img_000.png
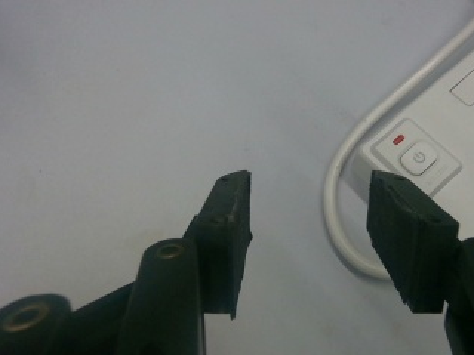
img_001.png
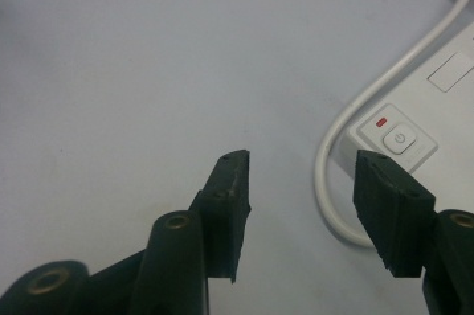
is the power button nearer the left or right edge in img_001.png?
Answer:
Right.
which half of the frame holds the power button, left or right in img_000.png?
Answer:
Right.
